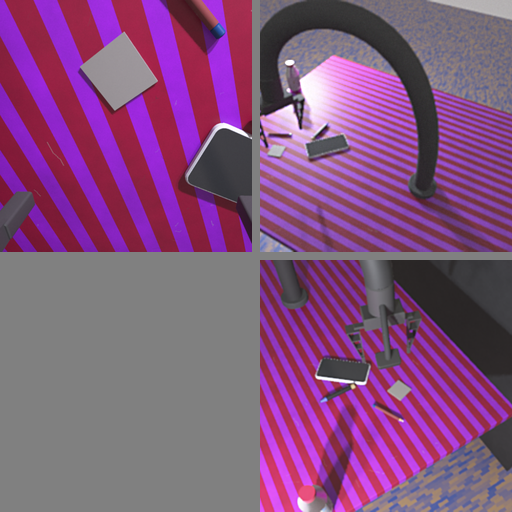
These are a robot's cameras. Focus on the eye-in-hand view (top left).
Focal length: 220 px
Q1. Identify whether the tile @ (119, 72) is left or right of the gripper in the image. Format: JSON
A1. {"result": "left"}

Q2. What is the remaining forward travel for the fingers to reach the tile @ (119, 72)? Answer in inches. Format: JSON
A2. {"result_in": 3.5}

